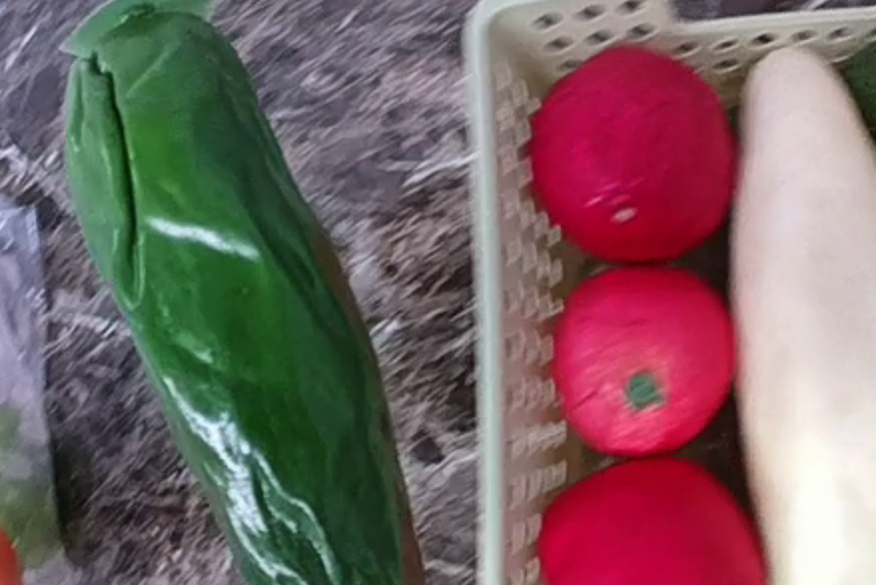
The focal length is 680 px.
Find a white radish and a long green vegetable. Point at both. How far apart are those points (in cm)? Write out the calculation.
White radish: pixel (839, 416), depth: about 16.2 cm
Long green vegetable: pixel (218, 264), depth: about 6.9 cm
Difference across the image: about 15.2 cm
Depth difference = 16.2 - 6.9 = 9.3 cm
Total distance = sqrt(difference across the image^2 + depth difference^2) = sqrt(15.2^2 + 9.3^2) = 17.8 cm
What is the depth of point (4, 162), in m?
0.483
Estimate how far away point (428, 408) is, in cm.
29.4
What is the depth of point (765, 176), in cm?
18.4
